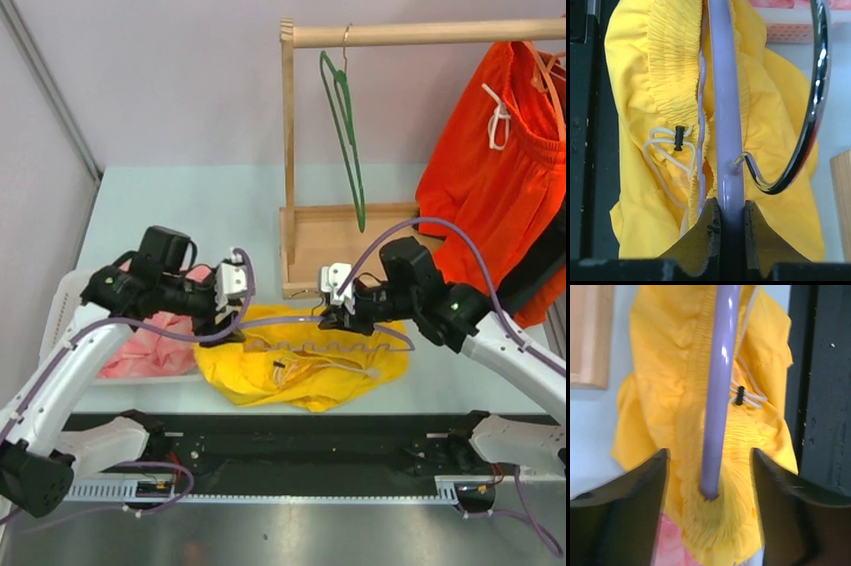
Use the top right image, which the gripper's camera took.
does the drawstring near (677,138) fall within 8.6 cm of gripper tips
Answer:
No
